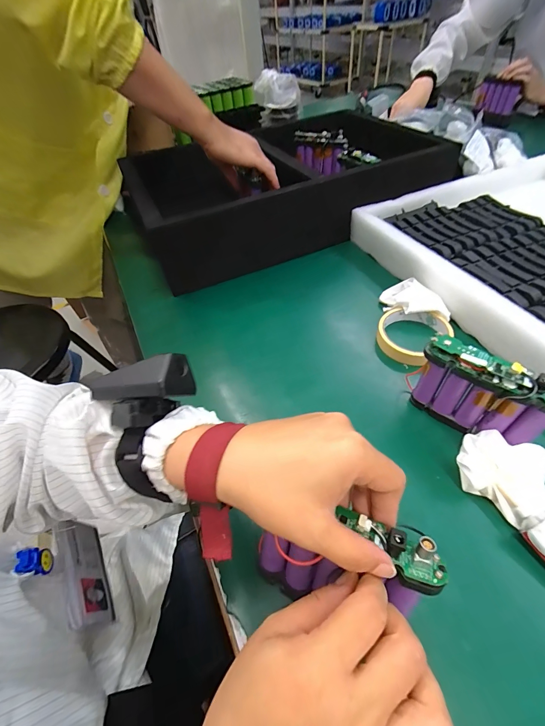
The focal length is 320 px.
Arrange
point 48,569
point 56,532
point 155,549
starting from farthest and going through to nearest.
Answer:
point 155,549, point 56,532, point 48,569

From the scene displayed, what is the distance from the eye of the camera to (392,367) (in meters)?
0.40

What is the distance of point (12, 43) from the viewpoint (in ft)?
1.28

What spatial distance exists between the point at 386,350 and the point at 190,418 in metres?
0.28

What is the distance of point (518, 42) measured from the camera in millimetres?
928

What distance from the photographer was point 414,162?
52.0cm

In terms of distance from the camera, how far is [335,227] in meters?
0.59

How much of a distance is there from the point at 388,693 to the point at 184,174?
0.81 meters

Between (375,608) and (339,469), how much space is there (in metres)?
0.07

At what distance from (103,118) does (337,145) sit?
0.47 metres

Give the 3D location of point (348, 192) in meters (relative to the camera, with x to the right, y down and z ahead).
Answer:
(0.129, -0.287, 0.535)

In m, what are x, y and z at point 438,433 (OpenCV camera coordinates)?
(0.174, 0.074, 0.334)

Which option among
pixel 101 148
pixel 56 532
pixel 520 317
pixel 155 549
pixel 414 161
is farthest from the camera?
pixel 101 148

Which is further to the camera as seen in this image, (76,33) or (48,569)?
(76,33)

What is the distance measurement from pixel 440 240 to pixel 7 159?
0.75m

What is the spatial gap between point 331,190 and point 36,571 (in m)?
0.59

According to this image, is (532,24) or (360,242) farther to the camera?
(532,24)

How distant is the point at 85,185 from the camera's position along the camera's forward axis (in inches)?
26.67

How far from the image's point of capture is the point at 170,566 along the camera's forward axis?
1.318ft

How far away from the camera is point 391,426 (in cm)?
36.6

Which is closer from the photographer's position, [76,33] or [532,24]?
[76,33]

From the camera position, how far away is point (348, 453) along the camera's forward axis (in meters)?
0.17

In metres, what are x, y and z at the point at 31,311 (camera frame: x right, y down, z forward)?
(-0.564, -0.120, 0.745)
